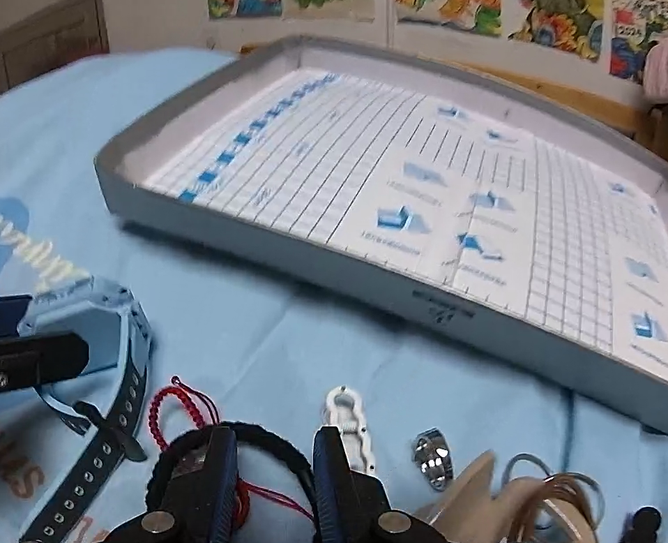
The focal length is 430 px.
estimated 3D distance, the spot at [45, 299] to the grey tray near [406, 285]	0.139 m
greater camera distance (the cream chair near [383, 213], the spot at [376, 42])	not in this picture
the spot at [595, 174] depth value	0.274 m
